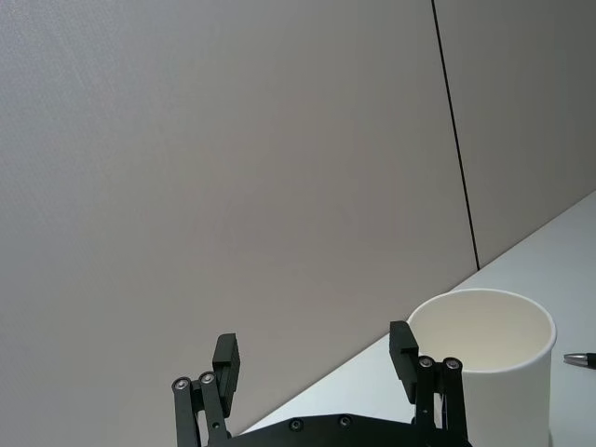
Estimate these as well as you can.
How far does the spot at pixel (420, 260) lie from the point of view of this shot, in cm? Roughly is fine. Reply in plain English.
The depth is 46 cm.
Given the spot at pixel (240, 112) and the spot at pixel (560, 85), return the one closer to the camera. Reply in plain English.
It looks like the spot at pixel (240, 112) is nearer.
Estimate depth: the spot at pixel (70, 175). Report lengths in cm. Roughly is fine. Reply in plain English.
Maybe 26 cm.
